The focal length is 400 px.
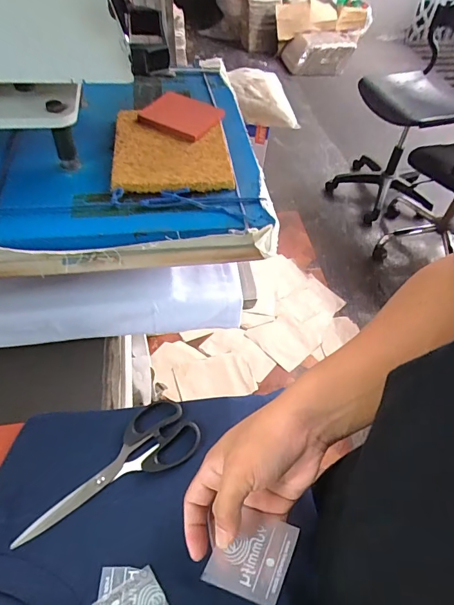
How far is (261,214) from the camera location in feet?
1.47

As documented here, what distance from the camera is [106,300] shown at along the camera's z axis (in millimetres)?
516

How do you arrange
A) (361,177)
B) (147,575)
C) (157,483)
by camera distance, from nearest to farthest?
(147,575), (157,483), (361,177)

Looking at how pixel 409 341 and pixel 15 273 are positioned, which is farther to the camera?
pixel 15 273

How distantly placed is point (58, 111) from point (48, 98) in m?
0.01

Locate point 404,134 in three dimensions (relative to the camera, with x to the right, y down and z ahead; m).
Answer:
(0.865, -0.815, 1.978)

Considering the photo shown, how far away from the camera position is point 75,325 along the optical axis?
529mm

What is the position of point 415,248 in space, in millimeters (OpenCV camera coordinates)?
(1008, -285, 2145)

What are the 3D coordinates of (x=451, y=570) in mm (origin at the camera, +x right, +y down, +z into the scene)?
(114, 137, 195)

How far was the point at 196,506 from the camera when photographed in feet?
1.06

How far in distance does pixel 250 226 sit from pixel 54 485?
1.050 ft

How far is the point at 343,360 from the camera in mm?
333

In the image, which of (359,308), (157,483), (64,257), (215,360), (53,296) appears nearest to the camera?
(157,483)

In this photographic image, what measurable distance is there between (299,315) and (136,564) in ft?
4.70

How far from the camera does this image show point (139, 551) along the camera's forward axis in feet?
1.11

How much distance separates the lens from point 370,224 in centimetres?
220.4

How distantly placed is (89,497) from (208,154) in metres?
0.40

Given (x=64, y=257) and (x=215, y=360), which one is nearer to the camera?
(x=64, y=257)

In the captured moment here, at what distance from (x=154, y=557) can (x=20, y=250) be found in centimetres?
31.1

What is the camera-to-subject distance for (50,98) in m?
0.43

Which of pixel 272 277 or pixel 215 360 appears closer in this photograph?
pixel 215 360

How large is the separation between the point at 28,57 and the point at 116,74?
8.7 centimetres

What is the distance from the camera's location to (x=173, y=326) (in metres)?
0.56
